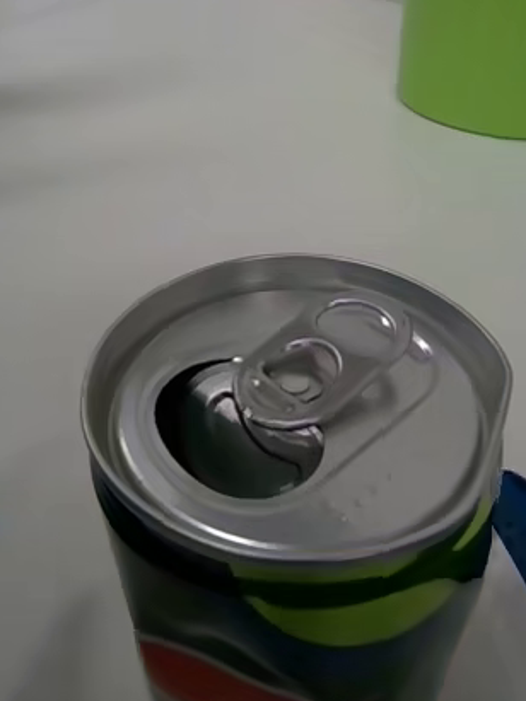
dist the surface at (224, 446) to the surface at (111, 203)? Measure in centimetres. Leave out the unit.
27.1
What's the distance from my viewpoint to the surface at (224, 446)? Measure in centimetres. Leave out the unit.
8.0
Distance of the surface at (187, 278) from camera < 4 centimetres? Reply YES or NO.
NO
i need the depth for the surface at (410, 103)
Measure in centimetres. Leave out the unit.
40.9
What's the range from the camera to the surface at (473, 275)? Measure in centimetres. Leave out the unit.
27.5
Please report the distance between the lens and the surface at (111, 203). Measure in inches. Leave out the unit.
12.9
